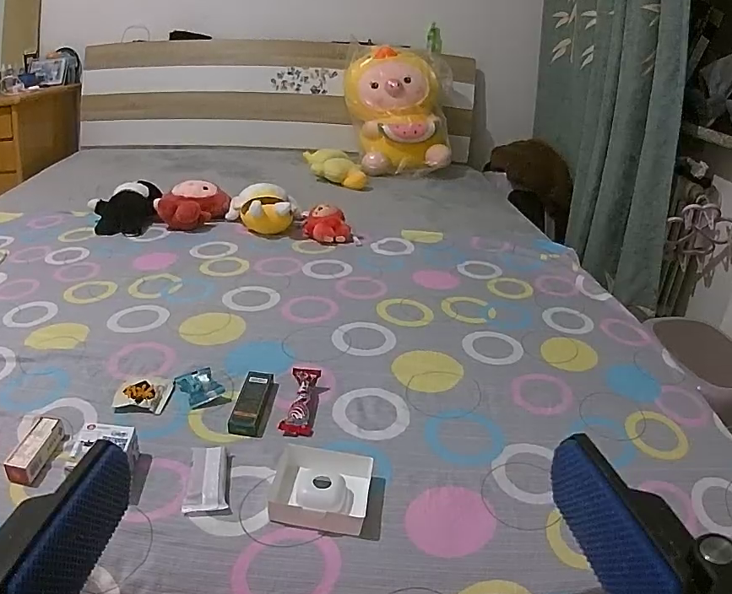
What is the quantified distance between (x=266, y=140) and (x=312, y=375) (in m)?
1.709

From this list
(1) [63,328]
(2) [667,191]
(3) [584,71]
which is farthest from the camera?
(3) [584,71]

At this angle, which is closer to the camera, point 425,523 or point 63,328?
point 425,523

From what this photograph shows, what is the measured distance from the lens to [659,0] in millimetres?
1130

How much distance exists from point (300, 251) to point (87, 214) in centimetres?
66.7

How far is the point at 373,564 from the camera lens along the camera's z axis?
46.1 centimetres

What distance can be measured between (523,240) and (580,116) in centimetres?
75.6

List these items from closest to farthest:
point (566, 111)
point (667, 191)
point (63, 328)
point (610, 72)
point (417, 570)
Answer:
1. point (417, 570)
2. point (63, 328)
3. point (667, 191)
4. point (610, 72)
5. point (566, 111)

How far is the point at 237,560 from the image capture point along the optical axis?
0.446m

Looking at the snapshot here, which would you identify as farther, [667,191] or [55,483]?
[667,191]

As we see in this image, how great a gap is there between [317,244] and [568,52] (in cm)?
139.8

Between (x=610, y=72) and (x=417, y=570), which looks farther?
(x=610, y=72)

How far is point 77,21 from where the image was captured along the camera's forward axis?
76.84 inches

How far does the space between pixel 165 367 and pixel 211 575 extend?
1.216ft

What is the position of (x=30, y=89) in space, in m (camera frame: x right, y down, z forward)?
(-1.408, -0.883, 1.739)

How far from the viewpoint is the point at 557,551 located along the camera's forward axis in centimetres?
48.1

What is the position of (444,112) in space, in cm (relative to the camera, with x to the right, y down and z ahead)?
(34.8, -80.6, 216.5)

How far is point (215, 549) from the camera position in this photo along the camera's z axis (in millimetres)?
453

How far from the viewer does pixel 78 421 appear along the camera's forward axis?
1.928 feet

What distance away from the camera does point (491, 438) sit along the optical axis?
0.655 meters

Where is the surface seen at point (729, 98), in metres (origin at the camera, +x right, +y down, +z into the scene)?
(1.062, -0.575, 1.160)

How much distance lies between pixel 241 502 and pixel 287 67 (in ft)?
6.525

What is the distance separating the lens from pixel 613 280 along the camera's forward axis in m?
1.500
